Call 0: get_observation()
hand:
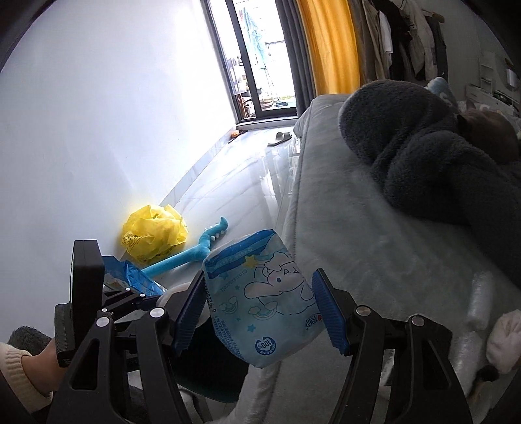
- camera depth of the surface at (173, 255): 34.8 inches
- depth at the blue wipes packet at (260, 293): 4.3 inches
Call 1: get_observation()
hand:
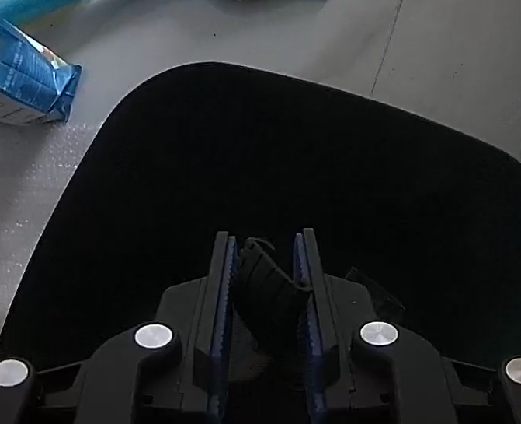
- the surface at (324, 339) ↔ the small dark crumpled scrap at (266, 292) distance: 1.0 inches
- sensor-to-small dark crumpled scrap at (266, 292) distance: 4.3 inches
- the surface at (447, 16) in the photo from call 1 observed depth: 19.4 inches
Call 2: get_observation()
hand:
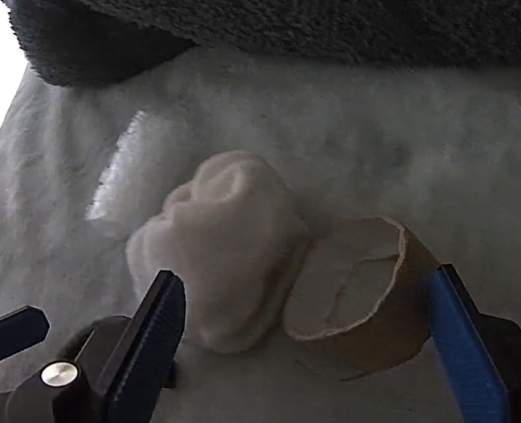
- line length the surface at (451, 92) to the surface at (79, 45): 10.0 inches
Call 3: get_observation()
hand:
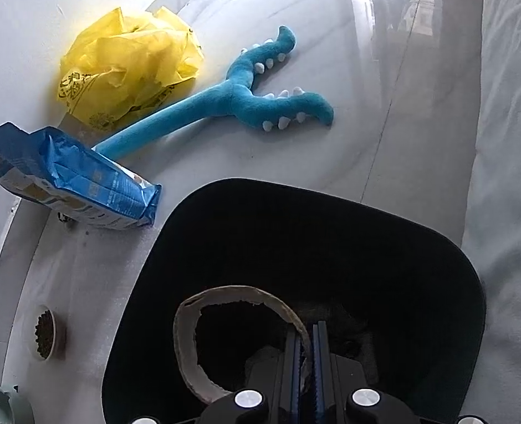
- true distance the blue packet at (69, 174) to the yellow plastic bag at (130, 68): 12.5 inches
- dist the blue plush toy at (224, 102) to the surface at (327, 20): 13.2 inches
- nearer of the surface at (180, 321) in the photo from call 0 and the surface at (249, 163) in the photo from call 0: the surface at (180, 321) in the photo from call 0
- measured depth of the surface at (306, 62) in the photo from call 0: 49.4 inches
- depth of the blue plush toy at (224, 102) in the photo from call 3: 23.9 inches
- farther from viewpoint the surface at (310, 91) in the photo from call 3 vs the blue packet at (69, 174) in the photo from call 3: the surface at (310, 91) in the photo from call 3
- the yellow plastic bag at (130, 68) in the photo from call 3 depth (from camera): 24.9 inches
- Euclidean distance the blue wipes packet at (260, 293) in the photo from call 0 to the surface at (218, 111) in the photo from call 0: 77.6 inches
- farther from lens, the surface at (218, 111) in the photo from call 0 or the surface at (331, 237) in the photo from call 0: the surface at (218, 111) in the photo from call 0
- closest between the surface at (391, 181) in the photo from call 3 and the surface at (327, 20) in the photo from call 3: the surface at (391, 181) in the photo from call 3
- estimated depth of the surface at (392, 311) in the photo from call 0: 5.5 inches
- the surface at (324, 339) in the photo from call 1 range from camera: 3.3 inches
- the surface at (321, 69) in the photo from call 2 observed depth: 9.8 inches
